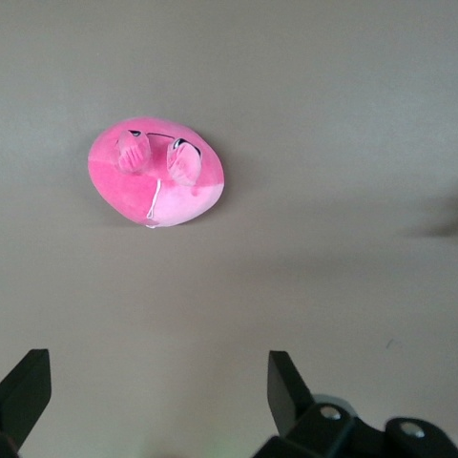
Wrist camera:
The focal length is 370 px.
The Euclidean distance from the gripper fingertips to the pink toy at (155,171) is 0.31 m.
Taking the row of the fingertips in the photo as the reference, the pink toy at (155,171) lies above it.
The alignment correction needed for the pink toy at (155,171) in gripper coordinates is 0.02 m to the left and 0.11 m up.
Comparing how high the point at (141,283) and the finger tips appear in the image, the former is higher.
